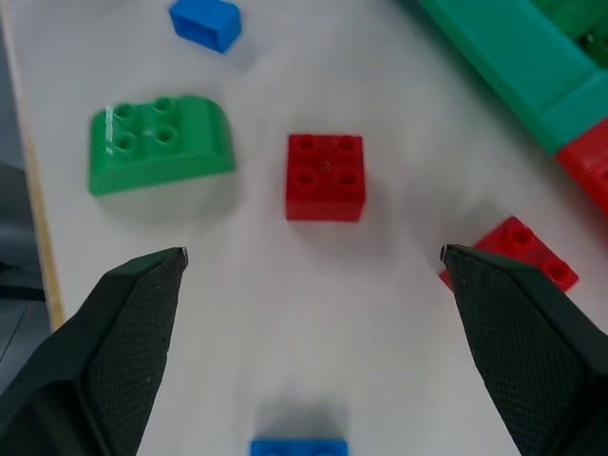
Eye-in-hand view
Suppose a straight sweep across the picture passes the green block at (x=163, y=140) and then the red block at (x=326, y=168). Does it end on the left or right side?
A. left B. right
B. right
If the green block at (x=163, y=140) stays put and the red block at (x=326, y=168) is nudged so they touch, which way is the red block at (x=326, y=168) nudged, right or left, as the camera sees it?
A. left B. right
A. left
